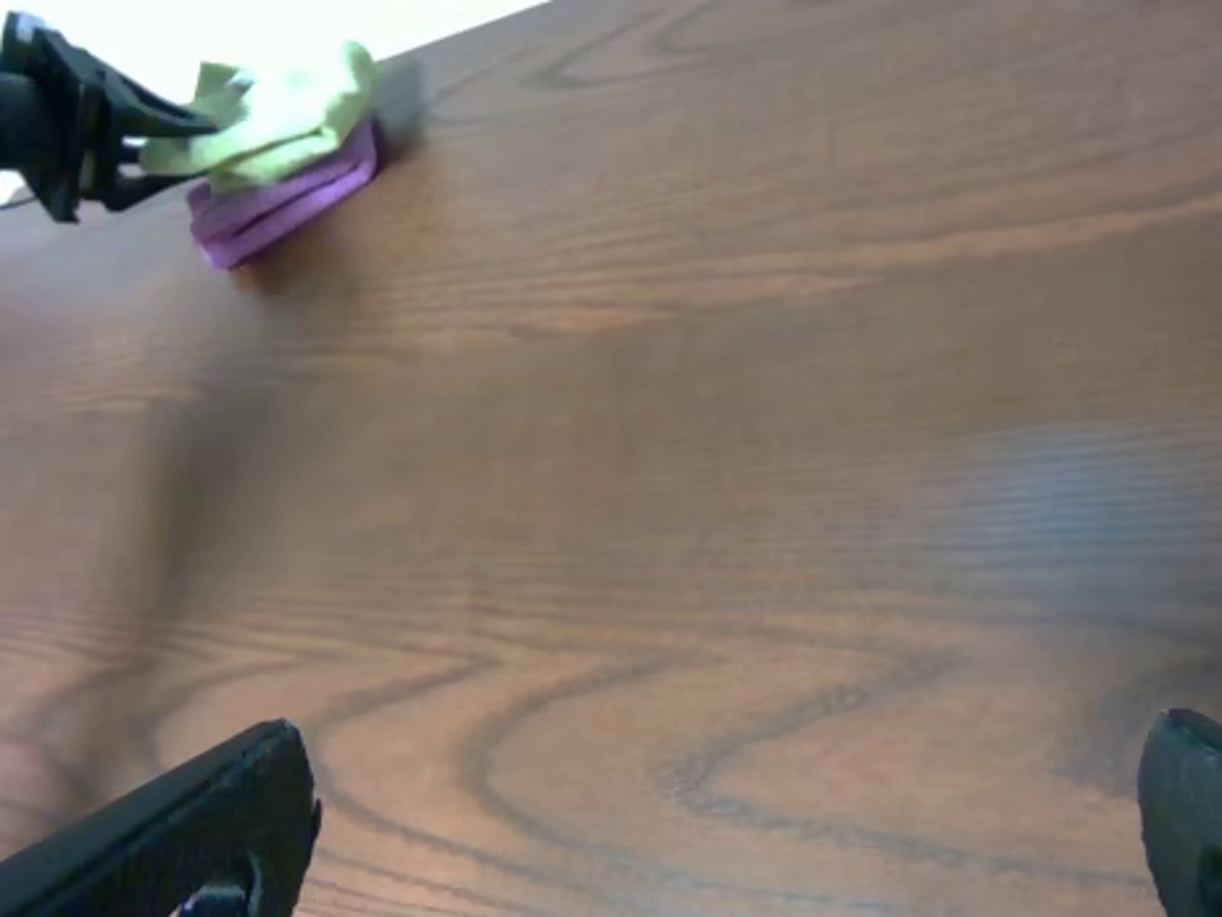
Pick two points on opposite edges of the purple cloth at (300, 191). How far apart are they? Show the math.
Physical size: about 14.3 cm
Endpoints: (192, 235), (376, 162)
Size in the image = sqrt((376 - 192)^2 + (235 - 162)^2) = 198 px
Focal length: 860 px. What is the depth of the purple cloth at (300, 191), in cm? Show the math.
Depth = focal length * physical size / size in the image = 860 * 14.3 / 198 = 62.1 cm
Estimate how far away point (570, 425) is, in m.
0.42
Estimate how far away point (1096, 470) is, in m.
0.31
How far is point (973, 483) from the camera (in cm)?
32.6
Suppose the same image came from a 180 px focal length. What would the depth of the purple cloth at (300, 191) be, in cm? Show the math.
Depth = focal length * physical size / size in the image = 180 * 14.3 / 198 = 13.0 cm
